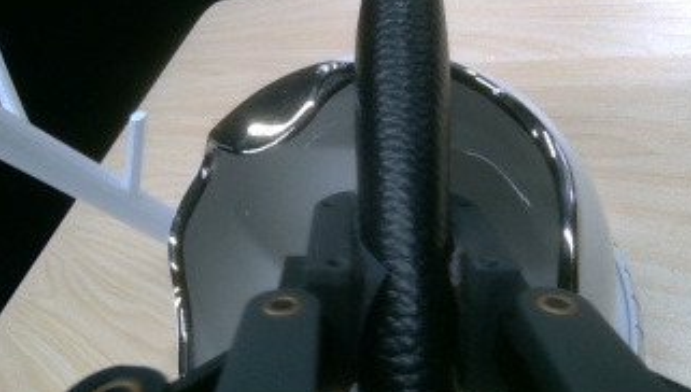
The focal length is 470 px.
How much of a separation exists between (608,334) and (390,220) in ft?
0.12

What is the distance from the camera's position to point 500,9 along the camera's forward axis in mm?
287

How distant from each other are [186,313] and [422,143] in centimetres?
10.6

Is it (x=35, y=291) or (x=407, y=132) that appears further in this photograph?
(x=35, y=291)

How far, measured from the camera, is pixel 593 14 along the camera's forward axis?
0.25 m

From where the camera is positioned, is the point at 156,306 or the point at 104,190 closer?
the point at 104,190

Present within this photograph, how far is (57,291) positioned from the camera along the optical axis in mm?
412

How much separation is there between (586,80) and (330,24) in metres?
0.22

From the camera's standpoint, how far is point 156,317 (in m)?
0.32

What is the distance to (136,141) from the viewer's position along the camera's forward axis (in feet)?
0.73

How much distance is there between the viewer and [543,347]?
0.197 feet

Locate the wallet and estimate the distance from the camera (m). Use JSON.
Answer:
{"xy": [403, 156], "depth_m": 0.088}

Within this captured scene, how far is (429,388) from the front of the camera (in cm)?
7.6

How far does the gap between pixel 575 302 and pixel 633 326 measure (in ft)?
0.38

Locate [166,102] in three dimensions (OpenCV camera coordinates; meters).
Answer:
(-0.185, -0.097, 0.486)

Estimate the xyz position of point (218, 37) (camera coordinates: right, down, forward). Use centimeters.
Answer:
(-13.5, -16.8, 49.8)

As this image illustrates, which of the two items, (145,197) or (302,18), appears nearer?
(145,197)

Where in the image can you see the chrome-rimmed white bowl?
[539, 143]

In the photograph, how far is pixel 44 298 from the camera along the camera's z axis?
41.9 centimetres
